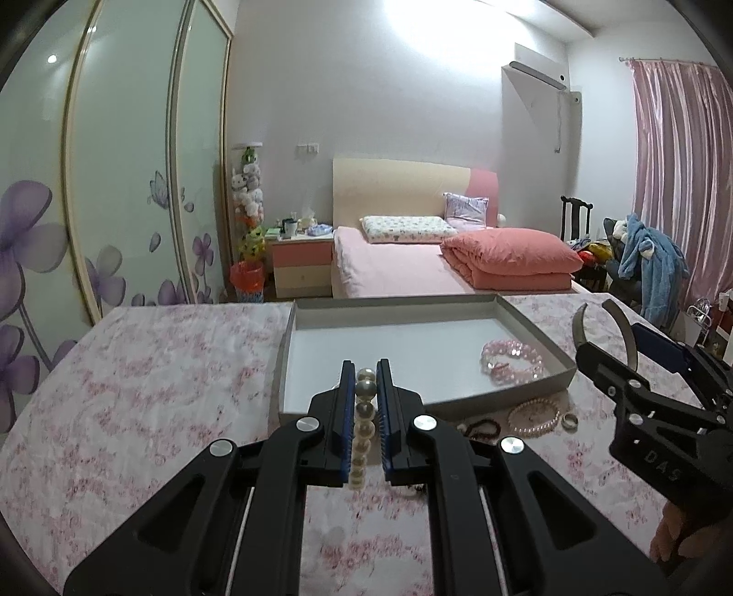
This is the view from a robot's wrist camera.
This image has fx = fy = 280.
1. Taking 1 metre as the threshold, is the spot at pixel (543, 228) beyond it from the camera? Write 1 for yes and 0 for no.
1
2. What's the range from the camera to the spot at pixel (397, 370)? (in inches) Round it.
12 inches
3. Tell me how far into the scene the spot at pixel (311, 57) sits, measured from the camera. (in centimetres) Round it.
163 centimetres
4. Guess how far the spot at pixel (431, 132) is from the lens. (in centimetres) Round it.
205 centimetres
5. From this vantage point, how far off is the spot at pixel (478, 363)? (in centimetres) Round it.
32 centimetres
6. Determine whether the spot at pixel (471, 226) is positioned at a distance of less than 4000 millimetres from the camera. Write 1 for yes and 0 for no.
1
